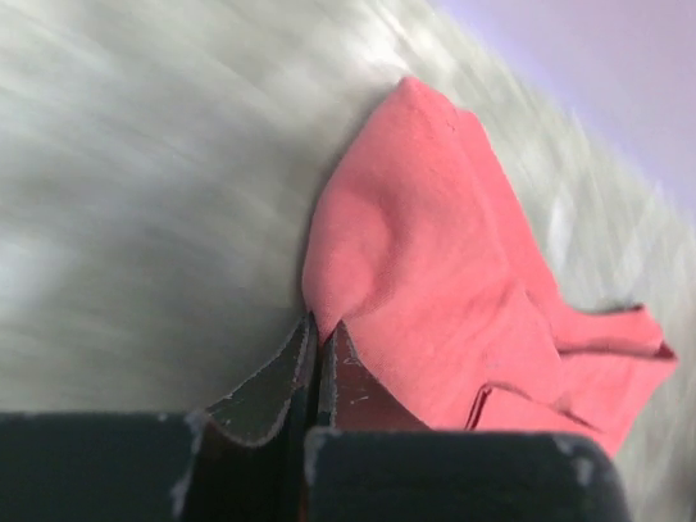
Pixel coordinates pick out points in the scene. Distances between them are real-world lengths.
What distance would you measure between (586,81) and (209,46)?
0.150 metres

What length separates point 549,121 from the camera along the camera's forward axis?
209mm

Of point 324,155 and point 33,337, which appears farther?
point 324,155

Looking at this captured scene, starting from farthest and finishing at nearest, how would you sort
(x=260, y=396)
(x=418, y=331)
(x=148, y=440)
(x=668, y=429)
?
(x=668, y=429) → (x=418, y=331) → (x=260, y=396) → (x=148, y=440)

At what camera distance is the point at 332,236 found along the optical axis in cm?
14.9

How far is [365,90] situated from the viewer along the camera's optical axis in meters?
0.156

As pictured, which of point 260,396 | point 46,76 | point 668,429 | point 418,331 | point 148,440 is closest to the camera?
point 148,440

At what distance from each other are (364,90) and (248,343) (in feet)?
0.278

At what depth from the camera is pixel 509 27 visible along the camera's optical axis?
0.177 m

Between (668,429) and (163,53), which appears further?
(668,429)

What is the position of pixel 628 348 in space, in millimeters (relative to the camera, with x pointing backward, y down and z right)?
(-267, 47, 151)

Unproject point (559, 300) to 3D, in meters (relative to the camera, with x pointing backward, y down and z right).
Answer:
(-0.225, 0.018, 0.095)

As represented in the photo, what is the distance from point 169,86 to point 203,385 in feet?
0.262

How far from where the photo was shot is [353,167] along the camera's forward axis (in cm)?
15.2

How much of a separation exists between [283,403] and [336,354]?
0.028 m

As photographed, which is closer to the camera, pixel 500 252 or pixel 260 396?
pixel 260 396

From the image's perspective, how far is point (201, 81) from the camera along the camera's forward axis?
0.128 meters

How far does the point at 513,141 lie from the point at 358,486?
19.0 centimetres

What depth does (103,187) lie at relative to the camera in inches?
4.68

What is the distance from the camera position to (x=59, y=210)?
11.4cm

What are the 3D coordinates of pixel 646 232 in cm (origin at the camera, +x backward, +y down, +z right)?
(-27.1, -1.5, 16.2)

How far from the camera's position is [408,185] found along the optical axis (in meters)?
0.158

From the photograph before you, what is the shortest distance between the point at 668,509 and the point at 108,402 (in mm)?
399
